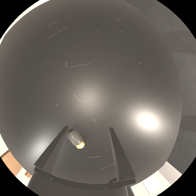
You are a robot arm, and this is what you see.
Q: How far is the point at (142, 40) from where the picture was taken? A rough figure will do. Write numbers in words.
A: thirteen centimetres
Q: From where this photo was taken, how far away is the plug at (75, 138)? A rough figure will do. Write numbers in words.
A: ten centimetres
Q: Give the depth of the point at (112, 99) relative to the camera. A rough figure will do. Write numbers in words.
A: thirteen centimetres
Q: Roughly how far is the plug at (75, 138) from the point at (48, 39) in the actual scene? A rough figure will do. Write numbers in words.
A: twenty-three centimetres
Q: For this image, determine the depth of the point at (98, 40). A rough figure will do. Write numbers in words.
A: eleven centimetres
